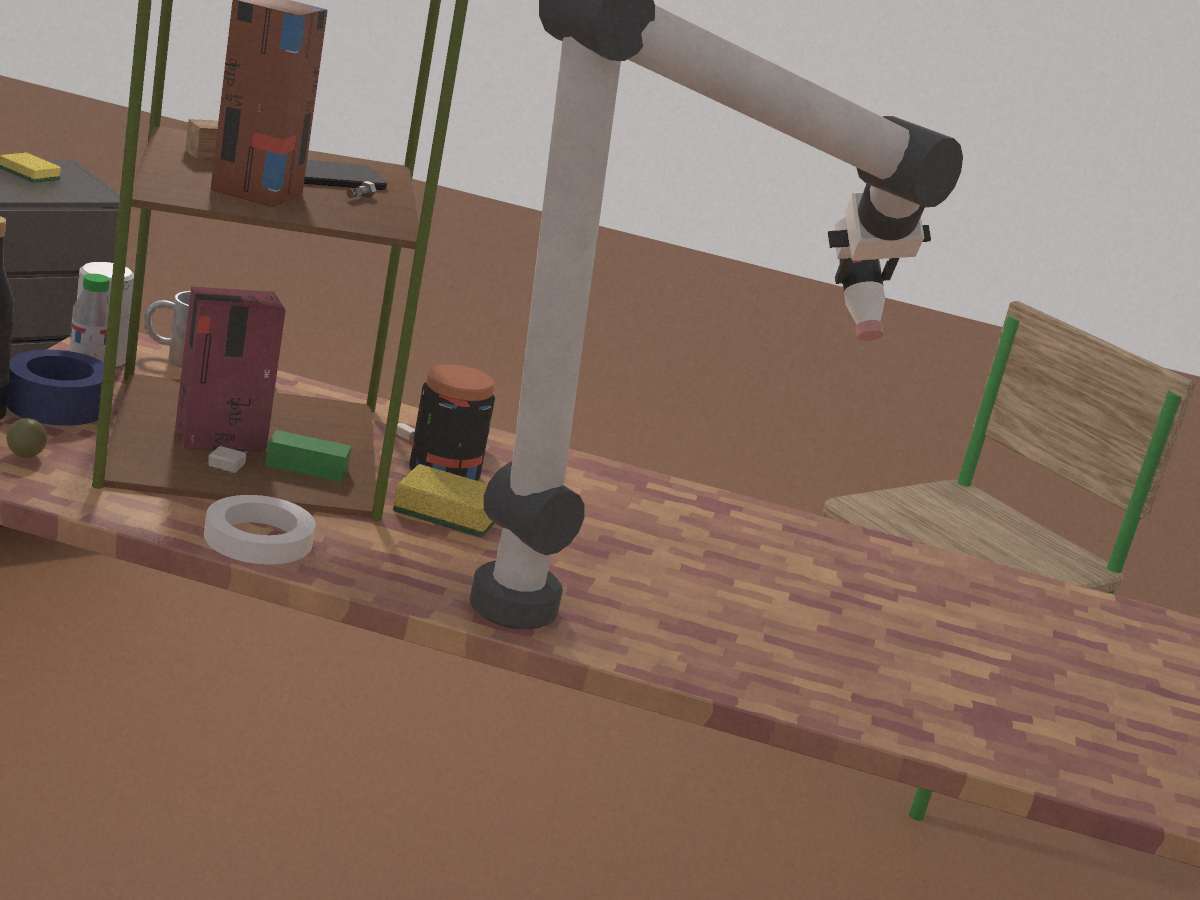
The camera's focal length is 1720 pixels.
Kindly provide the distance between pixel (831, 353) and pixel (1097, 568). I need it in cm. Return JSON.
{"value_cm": 253}

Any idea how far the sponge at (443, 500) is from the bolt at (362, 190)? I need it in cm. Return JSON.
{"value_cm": 36}

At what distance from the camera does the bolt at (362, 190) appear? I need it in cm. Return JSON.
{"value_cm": 190}

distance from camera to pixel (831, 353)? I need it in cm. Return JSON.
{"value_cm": 570}

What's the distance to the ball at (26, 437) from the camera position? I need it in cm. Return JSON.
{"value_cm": 186}

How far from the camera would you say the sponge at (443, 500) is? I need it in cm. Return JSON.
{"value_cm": 193}

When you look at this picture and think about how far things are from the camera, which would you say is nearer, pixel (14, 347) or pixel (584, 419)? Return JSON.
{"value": "pixel (14, 347)"}

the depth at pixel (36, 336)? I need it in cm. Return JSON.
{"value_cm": 336}

